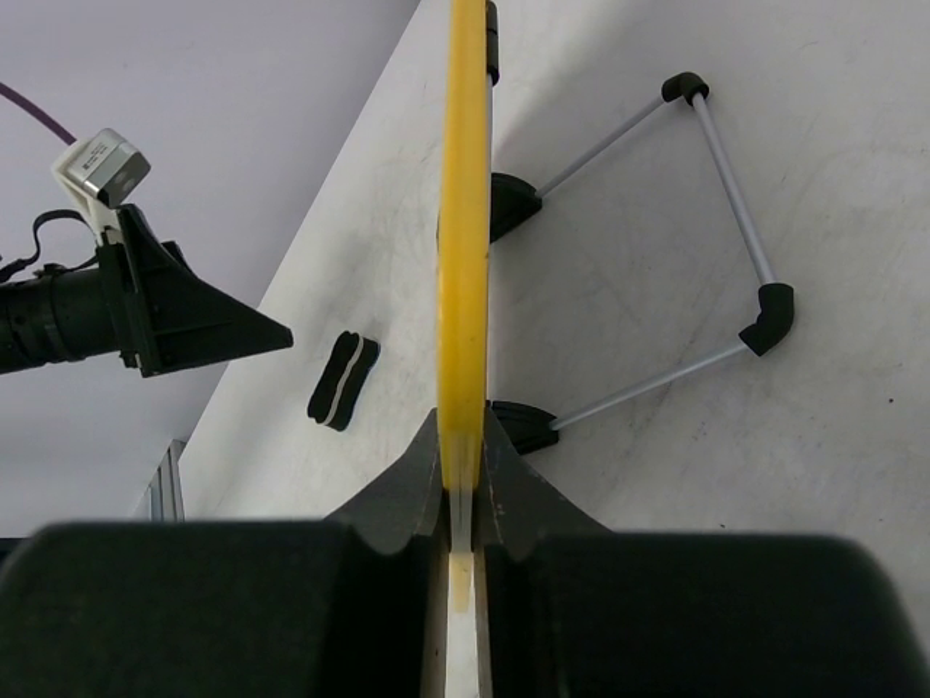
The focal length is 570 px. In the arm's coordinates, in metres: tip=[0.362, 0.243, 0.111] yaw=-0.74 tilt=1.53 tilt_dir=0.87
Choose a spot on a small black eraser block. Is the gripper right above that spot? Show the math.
Small black eraser block: at (353, 356)
Where the gripper would land: (668, 516)
Gap right in the image: about -0.204 m
Gap up in the image: about 0.169 m
Image right, in the arm's axes = (cos(yaw), sin(yaw)) = (cos(-0.74), sin(-0.74)) = (0.738, -0.674)
Image up, in the arm's axes = (-sin(yaw), cos(yaw)) = (0.674, 0.738)
Move = gap right * image right + gap up * image up = -0.204 * (0.738, -0.674) + 0.169 * (0.674, 0.738) = (-0.037, 0.262) m
Target = tip + move = (0.362, 0.243) + (-0.037, 0.262) = (0.325, 0.505) m
Distance to move = sqrt((-0.037)^2 + 0.262^2) = 0.265 m
Lined up (within 0.02 m)? 0.265 >= 0.02, so no
